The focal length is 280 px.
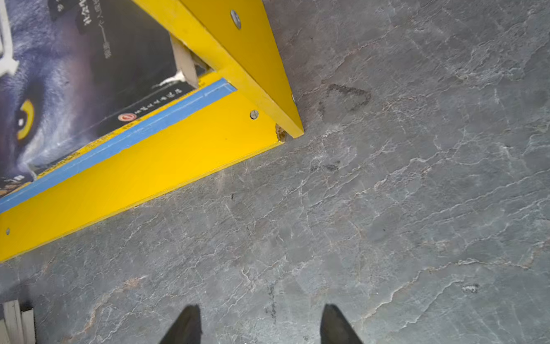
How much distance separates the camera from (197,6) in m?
0.11

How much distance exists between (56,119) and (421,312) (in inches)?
11.23

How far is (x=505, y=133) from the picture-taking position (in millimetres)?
232

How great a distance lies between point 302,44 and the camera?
0.29 metres

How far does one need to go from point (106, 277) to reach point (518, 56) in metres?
0.48

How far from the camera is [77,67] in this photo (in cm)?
13.3

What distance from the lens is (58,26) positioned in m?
0.14

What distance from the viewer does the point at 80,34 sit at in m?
0.13

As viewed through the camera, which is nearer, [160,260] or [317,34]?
[317,34]

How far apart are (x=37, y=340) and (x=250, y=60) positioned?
0.47 metres

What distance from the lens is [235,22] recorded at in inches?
6.26

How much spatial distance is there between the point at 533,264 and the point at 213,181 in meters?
0.28

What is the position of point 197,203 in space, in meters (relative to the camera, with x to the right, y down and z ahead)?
(-0.089, 0.034, 0.316)

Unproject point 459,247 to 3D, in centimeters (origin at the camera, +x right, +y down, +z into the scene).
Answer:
(14.7, 5.6, 23.5)

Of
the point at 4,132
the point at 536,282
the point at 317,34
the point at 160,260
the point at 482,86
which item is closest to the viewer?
the point at 4,132

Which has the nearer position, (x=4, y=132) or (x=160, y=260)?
(x=4, y=132)

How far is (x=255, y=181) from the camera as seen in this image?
29.7cm

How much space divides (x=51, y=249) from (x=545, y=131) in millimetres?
570

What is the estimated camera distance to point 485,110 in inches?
9.37

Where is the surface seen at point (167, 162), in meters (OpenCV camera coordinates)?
(-0.128, -0.011, 0.324)

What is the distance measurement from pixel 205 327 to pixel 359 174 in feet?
0.72

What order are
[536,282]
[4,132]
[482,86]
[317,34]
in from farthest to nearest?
1. [317,34]
2. [482,86]
3. [536,282]
4. [4,132]

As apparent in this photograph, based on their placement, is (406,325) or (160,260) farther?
(160,260)
